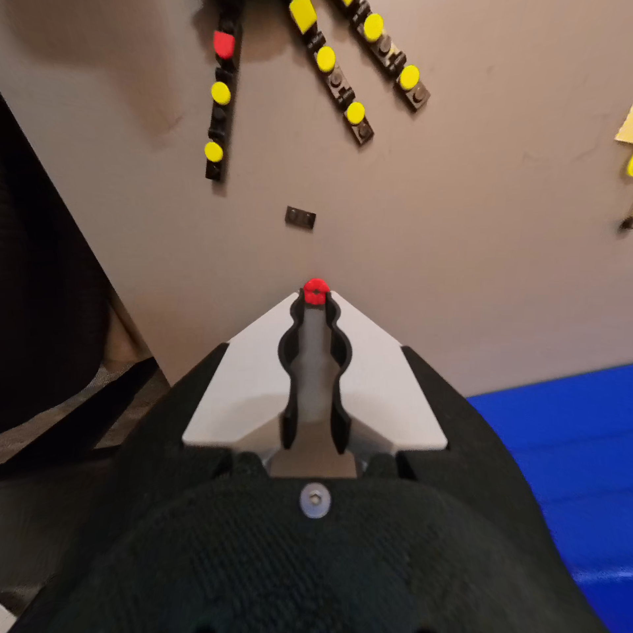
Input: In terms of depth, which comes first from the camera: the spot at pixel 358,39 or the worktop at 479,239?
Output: the spot at pixel 358,39
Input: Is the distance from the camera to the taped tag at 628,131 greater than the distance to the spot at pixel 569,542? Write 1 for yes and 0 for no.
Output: 1
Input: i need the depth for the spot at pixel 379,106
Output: 0.127 m
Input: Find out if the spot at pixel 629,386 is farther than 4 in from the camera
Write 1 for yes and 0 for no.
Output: 1
